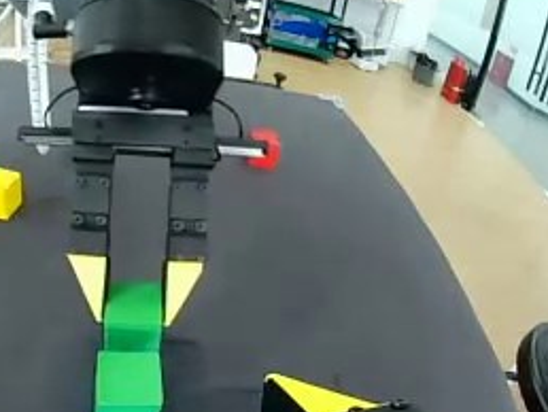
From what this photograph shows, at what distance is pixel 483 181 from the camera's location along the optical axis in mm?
2832

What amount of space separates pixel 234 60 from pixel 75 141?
237.2 cm

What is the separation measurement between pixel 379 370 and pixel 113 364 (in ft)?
0.674

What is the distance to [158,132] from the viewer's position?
22.4cm

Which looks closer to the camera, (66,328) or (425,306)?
(66,328)

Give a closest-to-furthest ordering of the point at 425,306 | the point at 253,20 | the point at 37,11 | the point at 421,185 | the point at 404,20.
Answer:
1. the point at 37,11
2. the point at 425,306
3. the point at 421,185
4. the point at 253,20
5. the point at 404,20

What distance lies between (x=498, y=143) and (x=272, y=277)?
3.939 m

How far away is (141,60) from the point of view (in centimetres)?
16.4

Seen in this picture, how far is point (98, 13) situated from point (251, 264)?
249 millimetres

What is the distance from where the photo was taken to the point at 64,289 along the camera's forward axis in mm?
285

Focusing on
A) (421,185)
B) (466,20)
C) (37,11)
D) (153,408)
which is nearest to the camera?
(153,408)

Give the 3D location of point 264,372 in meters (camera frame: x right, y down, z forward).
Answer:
(-0.002, 0.108, 0.284)

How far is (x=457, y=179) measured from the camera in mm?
2704

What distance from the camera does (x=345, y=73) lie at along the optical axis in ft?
12.565

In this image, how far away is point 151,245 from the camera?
1.147ft

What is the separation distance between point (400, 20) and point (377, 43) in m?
0.520

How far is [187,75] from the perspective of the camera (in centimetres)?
18.1

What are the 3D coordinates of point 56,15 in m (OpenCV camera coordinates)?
(-0.122, -0.117, 0.229)

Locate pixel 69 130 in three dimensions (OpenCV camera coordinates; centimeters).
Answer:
(-10.8, -4.2, 22.0)

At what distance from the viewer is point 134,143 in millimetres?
220

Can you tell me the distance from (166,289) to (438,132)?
11.169 feet

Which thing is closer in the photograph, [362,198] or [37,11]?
[37,11]

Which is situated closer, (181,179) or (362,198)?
(181,179)
